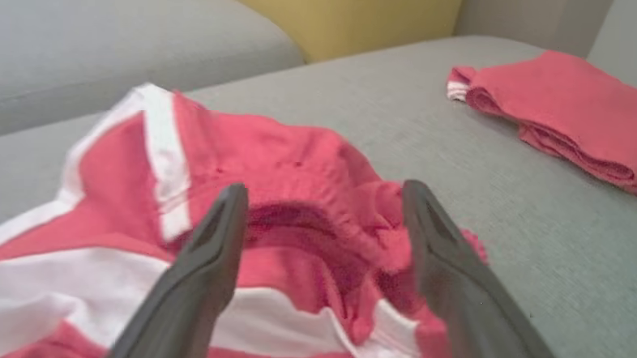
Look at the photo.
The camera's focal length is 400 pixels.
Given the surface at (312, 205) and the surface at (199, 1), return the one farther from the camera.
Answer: The surface at (199, 1).
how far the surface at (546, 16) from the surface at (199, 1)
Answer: About 607 millimeters.
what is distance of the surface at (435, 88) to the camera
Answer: About 399 millimeters.
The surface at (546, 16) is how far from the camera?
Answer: About 667 millimeters.
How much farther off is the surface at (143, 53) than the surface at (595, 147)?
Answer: About 220 millimeters.
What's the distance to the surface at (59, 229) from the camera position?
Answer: About 210 millimeters.
